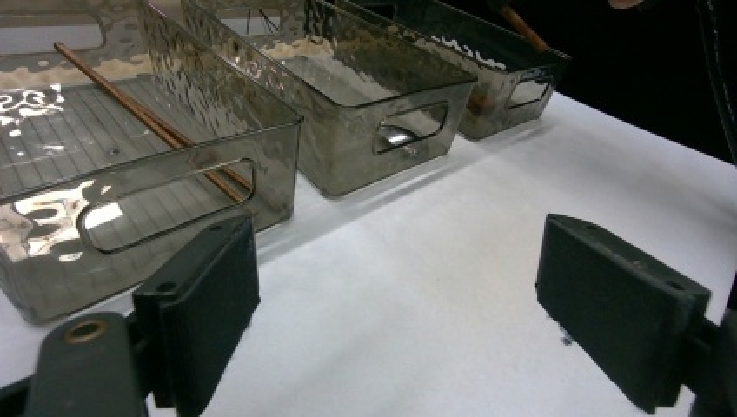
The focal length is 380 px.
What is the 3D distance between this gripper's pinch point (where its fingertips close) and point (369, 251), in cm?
14.0

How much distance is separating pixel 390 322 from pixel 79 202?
159 mm

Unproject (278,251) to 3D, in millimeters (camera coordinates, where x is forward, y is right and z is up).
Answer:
(239, -56, -27)

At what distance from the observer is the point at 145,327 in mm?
65

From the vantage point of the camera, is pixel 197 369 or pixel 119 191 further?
pixel 119 191

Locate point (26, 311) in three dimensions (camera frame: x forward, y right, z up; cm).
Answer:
(17.0, -15.5, -4.7)

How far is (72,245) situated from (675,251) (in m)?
0.414

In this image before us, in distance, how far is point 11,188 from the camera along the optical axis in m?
0.236

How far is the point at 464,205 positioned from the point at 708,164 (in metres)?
0.387

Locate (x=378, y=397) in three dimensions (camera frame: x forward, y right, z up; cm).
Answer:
(18.0, 0.5, -9.0)

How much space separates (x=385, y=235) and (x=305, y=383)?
117 millimetres

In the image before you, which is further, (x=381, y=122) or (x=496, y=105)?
(x=496, y=105)

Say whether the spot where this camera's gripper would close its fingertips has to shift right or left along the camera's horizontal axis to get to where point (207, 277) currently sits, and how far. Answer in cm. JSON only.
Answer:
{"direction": "left", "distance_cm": 4.1}

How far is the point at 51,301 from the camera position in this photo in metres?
0.172

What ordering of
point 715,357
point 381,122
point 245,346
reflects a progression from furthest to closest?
point 381,122
point 245,346
point 715,357

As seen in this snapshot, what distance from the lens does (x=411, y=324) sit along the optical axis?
214 mm

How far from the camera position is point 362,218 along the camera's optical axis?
0.907 ft

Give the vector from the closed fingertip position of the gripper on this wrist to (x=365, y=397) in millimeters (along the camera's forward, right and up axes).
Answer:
(65, -11, -82)

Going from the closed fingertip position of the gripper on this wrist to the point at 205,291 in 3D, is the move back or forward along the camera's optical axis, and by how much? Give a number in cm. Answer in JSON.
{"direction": "back", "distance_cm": 4.1}

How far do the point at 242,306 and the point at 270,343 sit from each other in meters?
0.109

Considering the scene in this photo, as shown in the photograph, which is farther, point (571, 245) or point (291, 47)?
point (291, 47)

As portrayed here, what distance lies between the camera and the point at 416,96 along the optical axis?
274 mm

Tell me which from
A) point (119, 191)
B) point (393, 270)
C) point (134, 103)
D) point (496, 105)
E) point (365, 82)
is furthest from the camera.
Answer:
point (365, 82)

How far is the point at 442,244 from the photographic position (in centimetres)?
26.9

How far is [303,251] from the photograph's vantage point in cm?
24.2

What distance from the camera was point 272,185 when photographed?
0.228 m

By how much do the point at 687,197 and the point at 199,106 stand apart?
0.489 m
